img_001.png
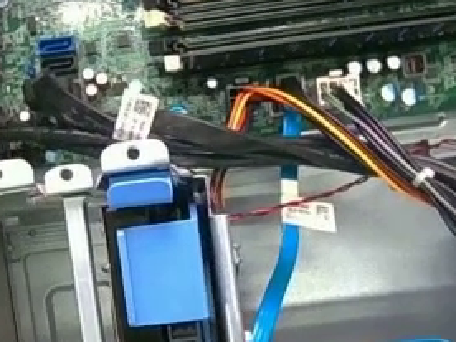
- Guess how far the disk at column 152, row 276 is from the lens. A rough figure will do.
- I'd say 169 mm.
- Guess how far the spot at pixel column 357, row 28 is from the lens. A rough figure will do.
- I'd estimate 307 mm.
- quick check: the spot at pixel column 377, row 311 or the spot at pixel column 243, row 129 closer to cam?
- The spot at pixel column 243, row 129 is closer to the camera.
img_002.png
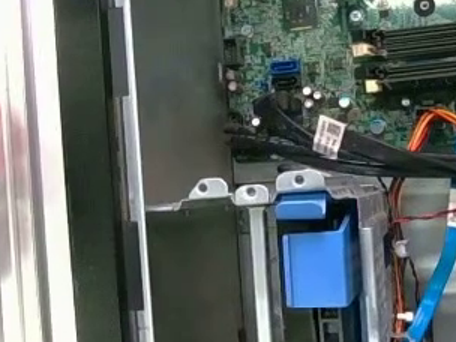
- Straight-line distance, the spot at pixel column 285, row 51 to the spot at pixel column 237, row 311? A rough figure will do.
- About 159 mm, straight-line.
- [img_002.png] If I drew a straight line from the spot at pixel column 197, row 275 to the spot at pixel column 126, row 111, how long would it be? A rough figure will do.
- Around 119 mm, point to point.
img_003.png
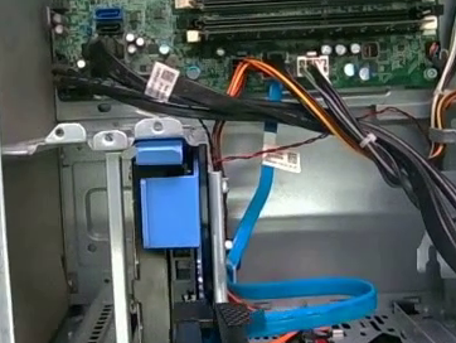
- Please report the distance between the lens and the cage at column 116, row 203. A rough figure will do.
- Roughly 187 mm from the viewpoint.
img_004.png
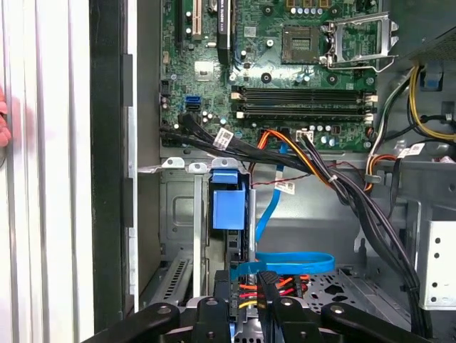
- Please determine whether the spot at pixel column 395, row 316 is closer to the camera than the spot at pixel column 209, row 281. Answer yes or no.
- No.
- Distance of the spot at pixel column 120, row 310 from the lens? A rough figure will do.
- The spot at pixel column 120, row 310 sits about 180 mm away.
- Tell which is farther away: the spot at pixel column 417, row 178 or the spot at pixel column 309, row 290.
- It's the spot at pixel column 309, row 290.
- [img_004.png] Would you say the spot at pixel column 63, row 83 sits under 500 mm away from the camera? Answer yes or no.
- Yes.
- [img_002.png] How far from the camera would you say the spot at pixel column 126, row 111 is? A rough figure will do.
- Looks like 220 mm.
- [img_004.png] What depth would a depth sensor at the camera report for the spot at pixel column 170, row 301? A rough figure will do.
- Close to 240 mm.
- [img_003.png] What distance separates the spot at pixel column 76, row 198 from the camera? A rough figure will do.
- Close to 335 mm.
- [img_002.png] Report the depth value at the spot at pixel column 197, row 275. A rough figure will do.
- It's roughly 311 mm from the lens.
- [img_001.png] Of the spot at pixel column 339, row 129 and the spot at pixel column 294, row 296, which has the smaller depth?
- The spot at pixel column 339, row 129 is closest.
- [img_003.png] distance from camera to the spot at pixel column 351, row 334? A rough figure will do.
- 325 mm.
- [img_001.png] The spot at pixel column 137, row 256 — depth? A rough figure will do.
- About 169 mm from the camera.
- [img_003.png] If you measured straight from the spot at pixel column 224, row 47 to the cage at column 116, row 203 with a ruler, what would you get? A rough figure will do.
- The distance is about 162 mm.
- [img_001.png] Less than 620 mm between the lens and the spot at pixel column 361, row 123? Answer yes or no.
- Yes.
